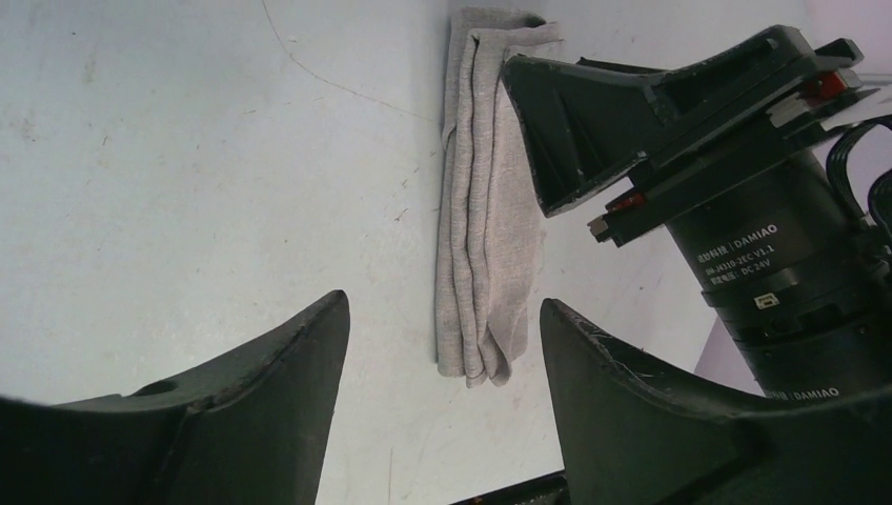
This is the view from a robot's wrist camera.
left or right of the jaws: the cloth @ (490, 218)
Looks like right.
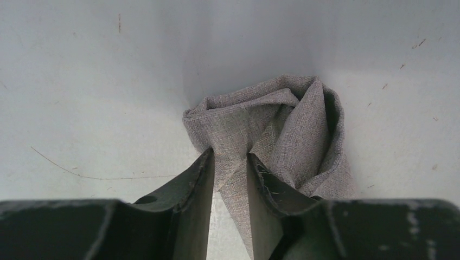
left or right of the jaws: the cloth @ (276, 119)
Looks like right.
